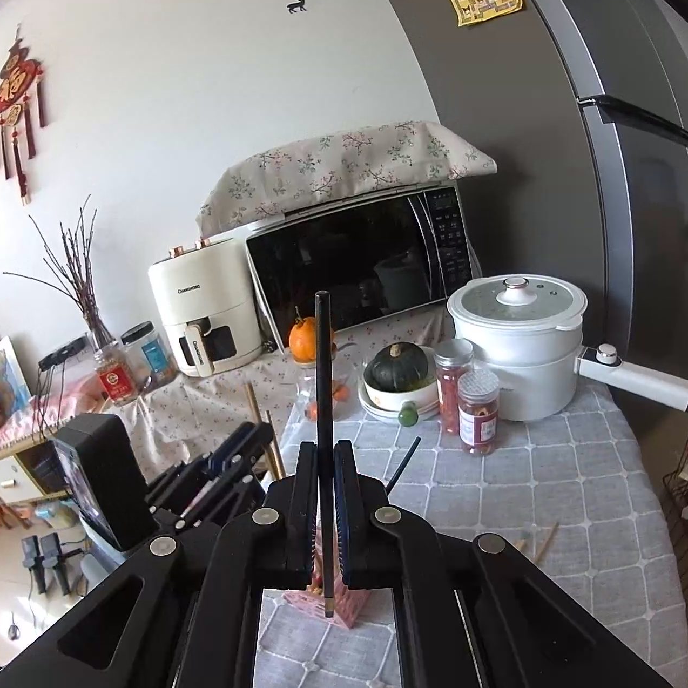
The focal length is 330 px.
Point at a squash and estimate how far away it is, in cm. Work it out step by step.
Pixel: (401, 364)
Opposite edges: (378, 389), (419, 347)
Size in the image = √((419 − 378)² + (389 − 347)²) = 59 px
Physical size ≈ 10.3 cm
Depth = focal length × physical size / size in the image = 330 × 10.3 / 59 = 57.6 cm
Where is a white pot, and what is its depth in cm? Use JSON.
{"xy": [524, 323], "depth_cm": 38.0}
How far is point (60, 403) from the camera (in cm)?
78.4
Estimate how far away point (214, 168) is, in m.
0.78
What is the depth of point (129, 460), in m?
0.13
